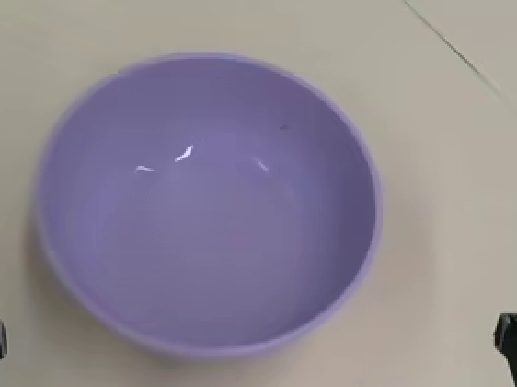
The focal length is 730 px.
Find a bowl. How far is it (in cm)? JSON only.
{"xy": [205, 205], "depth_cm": 30.4}
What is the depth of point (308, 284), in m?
0.286
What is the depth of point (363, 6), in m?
0.384
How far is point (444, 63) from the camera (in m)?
0.372
